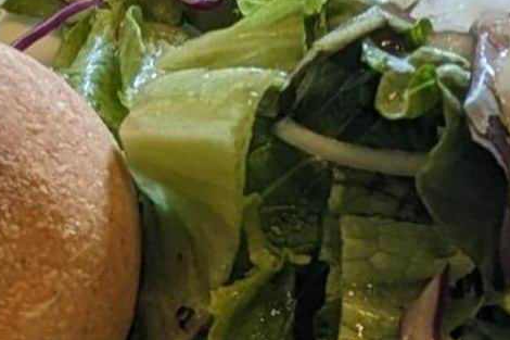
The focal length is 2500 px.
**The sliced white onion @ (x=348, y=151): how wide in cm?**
Approx. 0.4 cm.

